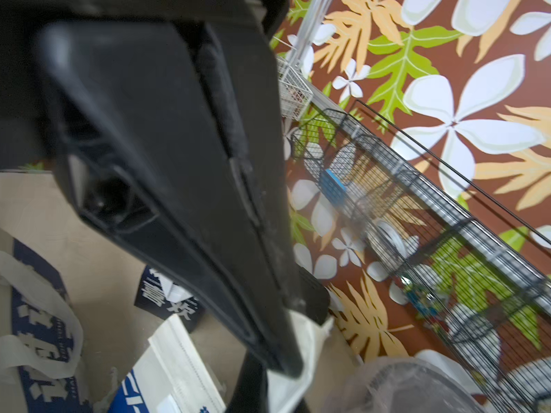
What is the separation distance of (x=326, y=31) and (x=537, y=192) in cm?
58.0

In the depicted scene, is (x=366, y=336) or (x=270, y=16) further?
(x=366, y=336)

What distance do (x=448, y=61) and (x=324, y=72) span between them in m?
0.30

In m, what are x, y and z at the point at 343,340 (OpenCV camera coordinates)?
(0.176, 0.326, 0.616)

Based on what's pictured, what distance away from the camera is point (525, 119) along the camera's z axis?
37.8 cm

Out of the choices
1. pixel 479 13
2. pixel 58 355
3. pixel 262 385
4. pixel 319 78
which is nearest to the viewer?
pixel 262 385

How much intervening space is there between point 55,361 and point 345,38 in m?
0.79

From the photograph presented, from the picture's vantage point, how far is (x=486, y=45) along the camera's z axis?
0.41m

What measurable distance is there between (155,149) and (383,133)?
59.2 cm

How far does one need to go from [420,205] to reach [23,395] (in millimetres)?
612

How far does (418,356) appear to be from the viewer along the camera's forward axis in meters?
0.51

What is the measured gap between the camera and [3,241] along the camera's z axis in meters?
0.23

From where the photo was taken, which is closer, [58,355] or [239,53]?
[239,53]

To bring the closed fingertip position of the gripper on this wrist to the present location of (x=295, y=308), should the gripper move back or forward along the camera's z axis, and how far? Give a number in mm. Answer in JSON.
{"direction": "back", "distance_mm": 36}

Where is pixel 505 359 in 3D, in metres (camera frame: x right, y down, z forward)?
(0.385, 0.240, 0.409)

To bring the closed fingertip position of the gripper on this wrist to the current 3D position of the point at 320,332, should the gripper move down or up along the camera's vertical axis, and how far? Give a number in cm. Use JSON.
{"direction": "up", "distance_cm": 1.9}

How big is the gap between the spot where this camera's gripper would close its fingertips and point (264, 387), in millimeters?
32

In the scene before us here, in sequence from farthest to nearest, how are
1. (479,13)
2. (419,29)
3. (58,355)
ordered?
(419,29) > (479,13) > (58,355)

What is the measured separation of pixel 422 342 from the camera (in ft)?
1.65

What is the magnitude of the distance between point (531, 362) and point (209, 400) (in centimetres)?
50.6

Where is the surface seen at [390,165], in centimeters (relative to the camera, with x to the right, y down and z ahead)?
(24.2, -8.1, 50.4)

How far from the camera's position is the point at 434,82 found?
46.5cm

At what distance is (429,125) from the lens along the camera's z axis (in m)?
0.47

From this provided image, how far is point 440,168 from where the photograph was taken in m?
0.46

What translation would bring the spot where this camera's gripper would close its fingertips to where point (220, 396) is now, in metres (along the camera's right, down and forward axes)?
(-0.038, 0.086, 0.082)

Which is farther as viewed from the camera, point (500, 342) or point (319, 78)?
point (319, 78)

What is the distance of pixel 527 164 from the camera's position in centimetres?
37.8
